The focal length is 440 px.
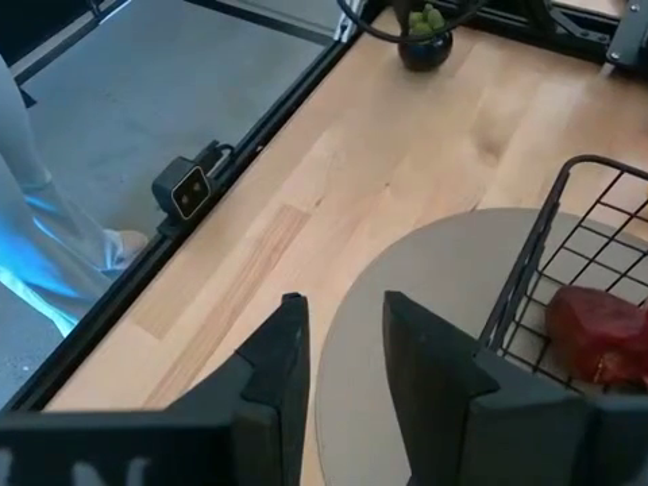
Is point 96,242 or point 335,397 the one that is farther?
point 96,242

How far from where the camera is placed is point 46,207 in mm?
949

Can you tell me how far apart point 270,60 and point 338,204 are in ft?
5.24

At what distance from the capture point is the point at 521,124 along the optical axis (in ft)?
1.66

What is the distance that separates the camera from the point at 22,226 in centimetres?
79.2

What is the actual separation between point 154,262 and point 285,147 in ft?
0.64

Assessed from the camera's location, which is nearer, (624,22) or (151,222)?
(624,22)

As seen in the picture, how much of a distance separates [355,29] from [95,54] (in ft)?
5.90

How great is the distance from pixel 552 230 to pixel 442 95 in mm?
213

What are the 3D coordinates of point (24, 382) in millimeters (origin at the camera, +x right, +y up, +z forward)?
(-257, -120, 355)

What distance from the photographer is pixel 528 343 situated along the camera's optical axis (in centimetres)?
37.8

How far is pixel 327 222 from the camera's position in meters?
0.44

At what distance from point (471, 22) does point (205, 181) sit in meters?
0.43

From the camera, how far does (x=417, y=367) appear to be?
8.0 cm

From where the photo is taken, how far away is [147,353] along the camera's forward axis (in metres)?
0.37

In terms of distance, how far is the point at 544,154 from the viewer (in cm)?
48.3

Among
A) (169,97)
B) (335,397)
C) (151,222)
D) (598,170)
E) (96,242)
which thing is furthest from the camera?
(169,97)

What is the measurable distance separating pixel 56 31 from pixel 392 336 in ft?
8.14

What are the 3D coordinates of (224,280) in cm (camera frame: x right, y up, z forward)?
(-9.5, -3.5, 40.9)

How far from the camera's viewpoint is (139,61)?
1.88 metres

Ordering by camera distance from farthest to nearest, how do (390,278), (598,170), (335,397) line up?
(598,170), (390,278), (335,397)

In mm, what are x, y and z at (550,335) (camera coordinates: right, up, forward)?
(183, -75, 360)

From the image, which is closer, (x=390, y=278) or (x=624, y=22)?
(x=390, y=278)
